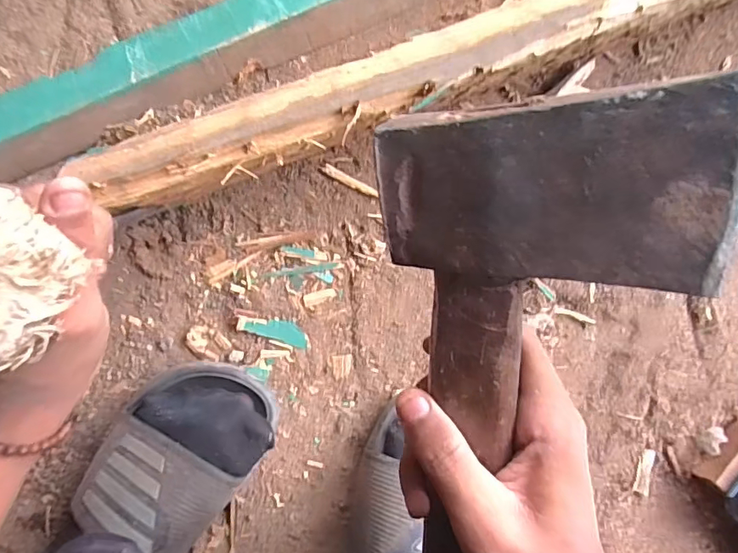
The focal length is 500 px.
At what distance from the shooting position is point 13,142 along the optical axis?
35.3 cm

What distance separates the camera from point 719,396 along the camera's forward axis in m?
0.45

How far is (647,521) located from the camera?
46.2cm

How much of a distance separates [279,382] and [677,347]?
0.34 metres

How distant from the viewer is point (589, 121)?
0.15 metres

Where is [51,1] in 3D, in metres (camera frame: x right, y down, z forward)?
(-0.241, -0.209, 0.366)

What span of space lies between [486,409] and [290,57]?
307 mm

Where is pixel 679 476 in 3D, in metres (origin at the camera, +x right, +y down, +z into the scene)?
(0.277, 0.177, 0.457)

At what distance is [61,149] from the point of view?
0.37 meters

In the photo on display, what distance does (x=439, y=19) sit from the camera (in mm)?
384

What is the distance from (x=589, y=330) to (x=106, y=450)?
39.9cm

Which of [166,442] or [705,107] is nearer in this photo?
[705,107]

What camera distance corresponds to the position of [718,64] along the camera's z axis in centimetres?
40.7

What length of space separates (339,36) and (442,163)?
0.873 ft

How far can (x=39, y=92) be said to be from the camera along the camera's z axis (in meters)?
0.37

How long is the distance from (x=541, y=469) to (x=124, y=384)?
34.2 centimetres

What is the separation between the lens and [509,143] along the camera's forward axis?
15.4cm

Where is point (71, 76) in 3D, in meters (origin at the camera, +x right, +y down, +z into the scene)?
(-0.226, -0.153, 0.370)

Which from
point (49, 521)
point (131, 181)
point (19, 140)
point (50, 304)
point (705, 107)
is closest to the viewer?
point (705, 107)

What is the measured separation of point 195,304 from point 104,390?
10.3 cm

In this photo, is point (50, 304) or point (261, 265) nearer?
point (50, 304)

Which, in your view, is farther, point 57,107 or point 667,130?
point 57,107

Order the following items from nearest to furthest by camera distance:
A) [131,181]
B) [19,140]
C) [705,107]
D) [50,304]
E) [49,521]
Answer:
[705,107], [50,304], [131,181], [19,140], [49,521]
